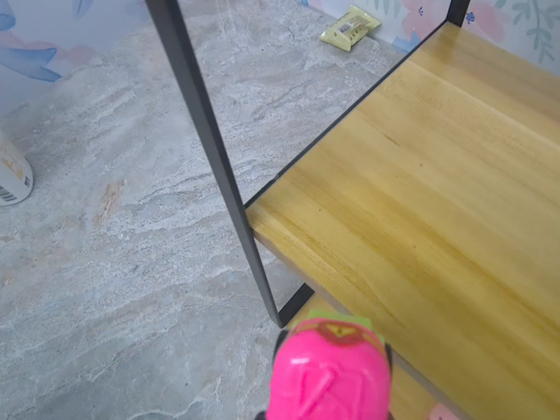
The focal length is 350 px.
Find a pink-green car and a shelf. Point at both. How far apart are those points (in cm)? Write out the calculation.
Pink-green car: pixel (329, 384), depth ≈ 7.2 cm
Shelf: pixel (553, 243), depth ≈ 16.7 cm
Offset across the image ≈ 11.2 cm
Depth offset = 16.7 - 7.2 = 9.5 cm
Distance = sqrt(offset across the image^2 + depth offset^2) = sqrt(11.2^2 + 9.5^2) = 14.7 cm
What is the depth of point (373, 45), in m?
0.51
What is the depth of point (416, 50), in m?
0.23
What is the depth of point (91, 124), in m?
0.43
